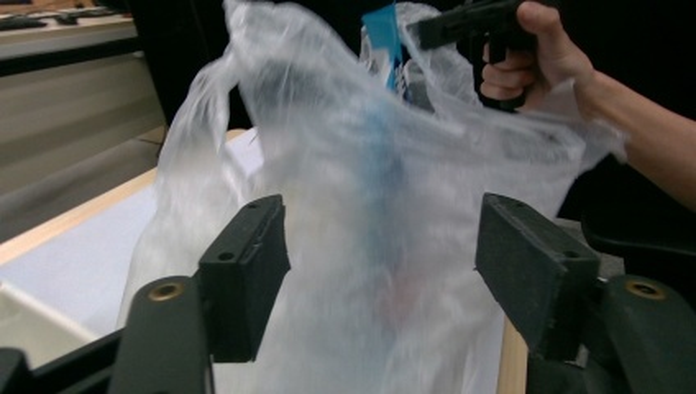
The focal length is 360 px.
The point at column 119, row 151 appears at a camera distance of 204.5 cm.
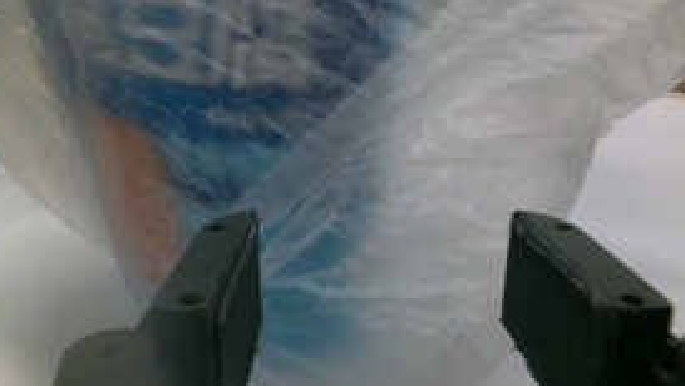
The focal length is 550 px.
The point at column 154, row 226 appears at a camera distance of 21.8 cm.
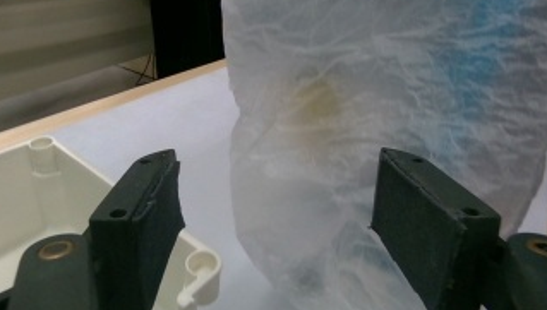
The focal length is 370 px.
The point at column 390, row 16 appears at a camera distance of 14.3 cm.
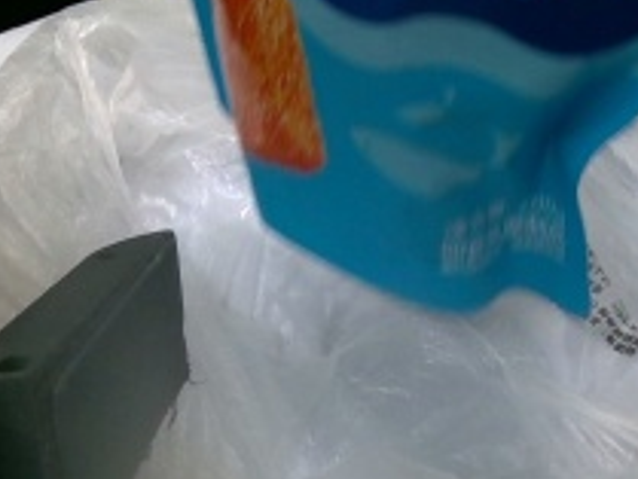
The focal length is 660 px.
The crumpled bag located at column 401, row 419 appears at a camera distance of 19.1 cm.
